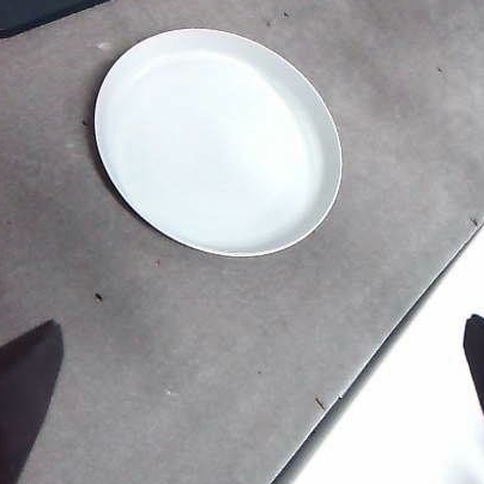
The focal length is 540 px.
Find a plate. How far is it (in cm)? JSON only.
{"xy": [219, 141], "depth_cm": 41.1}
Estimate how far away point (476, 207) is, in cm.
48.6
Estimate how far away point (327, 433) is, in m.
0.356
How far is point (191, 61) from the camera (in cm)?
42.7
